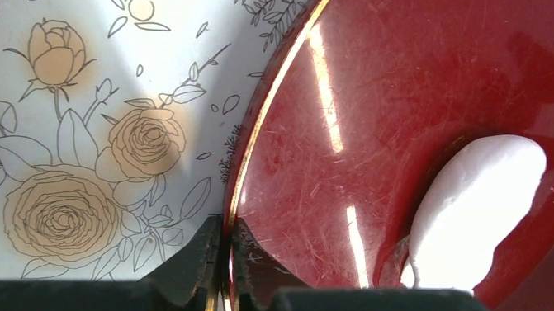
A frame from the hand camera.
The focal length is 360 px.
Q1. From which side should air be blown at the white dough at <476, 201> to move it away from the photo's middle, left or right?
A1. left

Q2. If only the left half of the picture were kept, would the part of the red plate at <430, 65> be cropped out?
A2. yes

Q3. If the photo were rotated a quarter turn clockwise, would the white dough at <476, 201> end up nearer the bottom or top?
A3. bottom

Q4. Which side of the frame should the arm head for if it wants to avoid the red plate at <430, 65>: left or right?
A4. left

